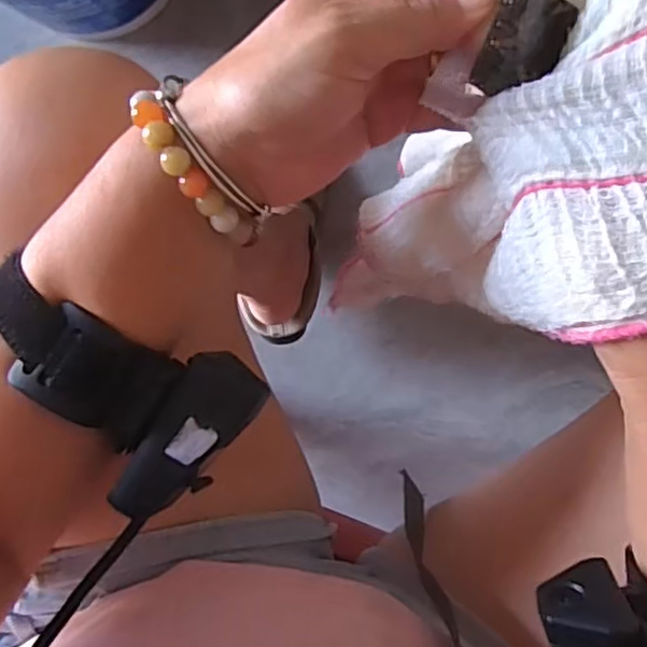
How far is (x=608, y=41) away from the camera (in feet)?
0.683

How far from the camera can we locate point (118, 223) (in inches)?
9.32

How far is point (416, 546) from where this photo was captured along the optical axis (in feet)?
1.277

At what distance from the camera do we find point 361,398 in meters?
0.777

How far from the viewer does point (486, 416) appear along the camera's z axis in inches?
31.02

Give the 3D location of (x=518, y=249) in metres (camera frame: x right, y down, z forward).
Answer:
(0.068, -0.028, 0.232)

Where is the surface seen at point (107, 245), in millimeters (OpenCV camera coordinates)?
(-76, -30, 240)

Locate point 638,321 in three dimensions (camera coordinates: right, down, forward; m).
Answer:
(0.099, -0.003, 0.211)

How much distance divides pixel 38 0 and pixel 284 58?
20.53 inches

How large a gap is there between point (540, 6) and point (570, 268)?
8.9cm

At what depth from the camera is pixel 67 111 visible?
282 mm

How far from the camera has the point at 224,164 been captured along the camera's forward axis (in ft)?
0.747

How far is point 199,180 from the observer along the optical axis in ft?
0.757

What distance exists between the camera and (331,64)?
0.203m
